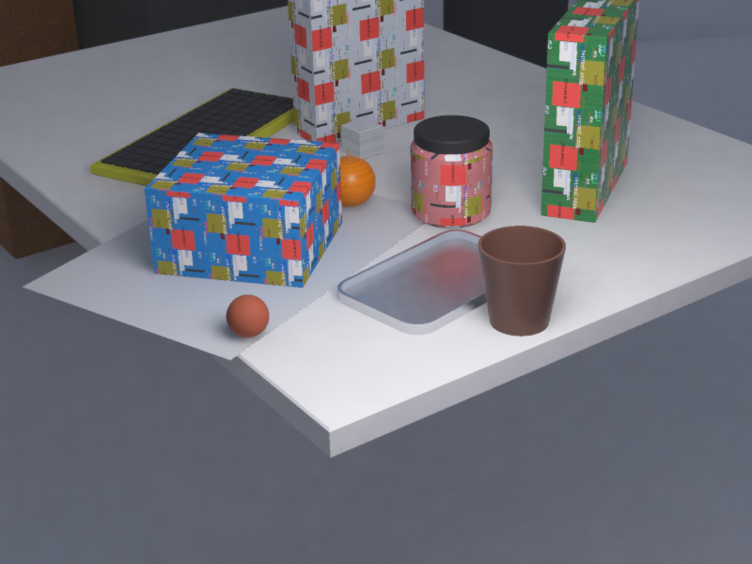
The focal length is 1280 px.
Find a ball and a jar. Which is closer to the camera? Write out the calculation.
Ball: at (247, 316), depth ≈ 116.8 cm
Jar: at (451, 171), depth ≈ 135.0 cm
Compare the depths: 116.8 < 135.0
Answer: ball
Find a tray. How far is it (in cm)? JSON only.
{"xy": [420, 284], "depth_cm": 127.1}
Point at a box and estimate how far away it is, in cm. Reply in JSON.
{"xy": [587, 106], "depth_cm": 133.5}
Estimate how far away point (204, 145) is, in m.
1.361
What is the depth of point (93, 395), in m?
2.666
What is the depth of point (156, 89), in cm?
180.8
